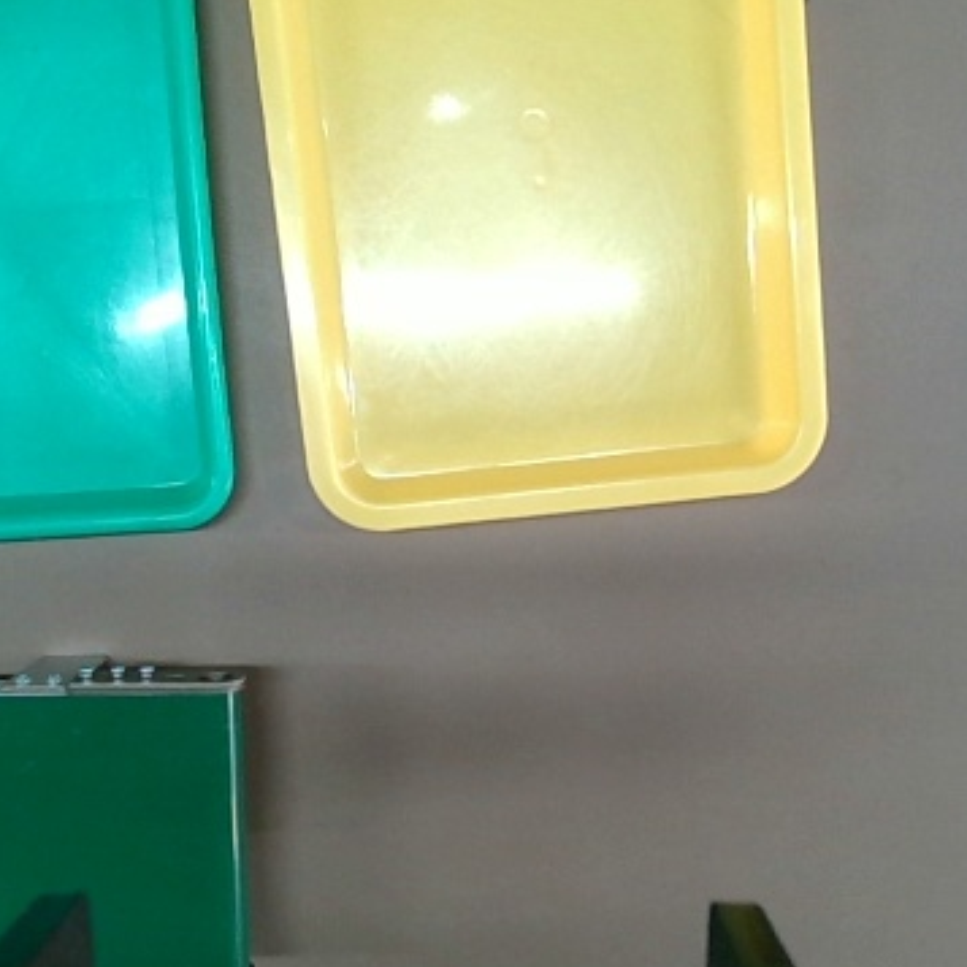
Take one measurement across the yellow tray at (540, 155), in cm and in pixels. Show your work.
Physical span ≈ 26.4 cm
Opposite edges: (277, 213), (810, 177)
Span in the image = √((810 − 277)² + (213 − 177)²) = 534 px
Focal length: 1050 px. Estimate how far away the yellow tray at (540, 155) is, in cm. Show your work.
Depth = focal length × physical span / span in the image = 1050 × 26.4 / 534 = 51.9 cm
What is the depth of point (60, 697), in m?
0.499
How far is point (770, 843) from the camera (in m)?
0.588
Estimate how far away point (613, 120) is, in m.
0.534
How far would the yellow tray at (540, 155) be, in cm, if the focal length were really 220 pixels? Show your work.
Depth = focal length × physical span / span in the image = 220 × 26.4 / 534 = 10.9 cm
